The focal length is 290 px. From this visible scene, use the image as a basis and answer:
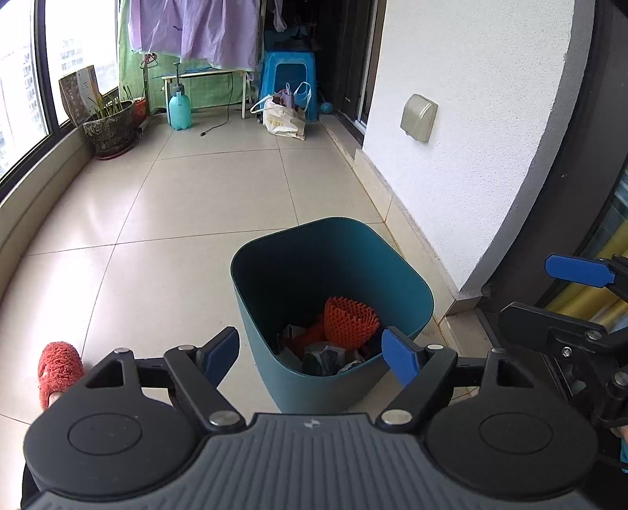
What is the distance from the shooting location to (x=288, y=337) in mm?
505

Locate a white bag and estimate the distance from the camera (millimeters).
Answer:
(283, 118), 1297 millimeters

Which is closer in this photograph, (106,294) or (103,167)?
(106,294)

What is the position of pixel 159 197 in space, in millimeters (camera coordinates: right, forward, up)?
(-561, 953, 224)

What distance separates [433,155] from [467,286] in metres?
0.309

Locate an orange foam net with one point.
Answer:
(349, 320)

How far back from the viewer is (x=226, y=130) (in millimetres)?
1427

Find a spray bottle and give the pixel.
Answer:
(179, 110)

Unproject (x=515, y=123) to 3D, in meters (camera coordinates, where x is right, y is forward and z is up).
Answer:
(0.323, 0.346, 0.215)

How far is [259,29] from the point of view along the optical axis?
118.0cm

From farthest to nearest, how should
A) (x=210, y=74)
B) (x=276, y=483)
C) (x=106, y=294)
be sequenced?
1. (x=210, y=74)
2. (x=106, y=294)
3. (x=276, y=483)

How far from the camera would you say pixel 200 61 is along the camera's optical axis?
49.97 inches

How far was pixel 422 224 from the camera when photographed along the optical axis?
0.708 metres

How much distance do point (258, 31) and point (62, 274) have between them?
142.6cm

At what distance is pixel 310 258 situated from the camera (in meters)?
0.475

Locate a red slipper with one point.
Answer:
(59, 371)

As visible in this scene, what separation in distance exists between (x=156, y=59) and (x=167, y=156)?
76.9 centimetres

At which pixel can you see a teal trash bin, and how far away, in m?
(271, 271), 0.454 m

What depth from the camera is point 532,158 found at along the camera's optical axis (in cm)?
33.0

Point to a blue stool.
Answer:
(289, 79)

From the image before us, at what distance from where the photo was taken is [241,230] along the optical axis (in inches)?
33.24

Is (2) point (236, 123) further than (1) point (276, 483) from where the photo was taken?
Yes

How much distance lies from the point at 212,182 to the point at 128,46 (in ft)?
4.385
